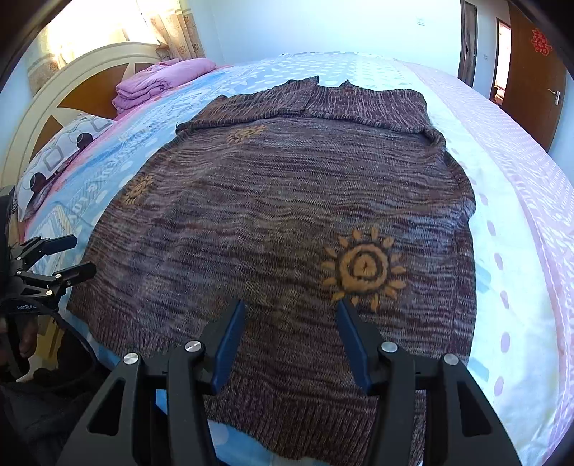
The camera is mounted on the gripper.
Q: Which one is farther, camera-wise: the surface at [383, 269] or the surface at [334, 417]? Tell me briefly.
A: Looks like the surface at [383, 269].
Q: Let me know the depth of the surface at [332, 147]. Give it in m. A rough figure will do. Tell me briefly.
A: Approximately 0.20 m.
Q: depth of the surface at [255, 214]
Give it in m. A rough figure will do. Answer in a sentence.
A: The depth is 0.16 m.
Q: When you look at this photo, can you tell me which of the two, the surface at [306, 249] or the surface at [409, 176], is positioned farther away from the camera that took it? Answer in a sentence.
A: That would be the surface at [409, 176].
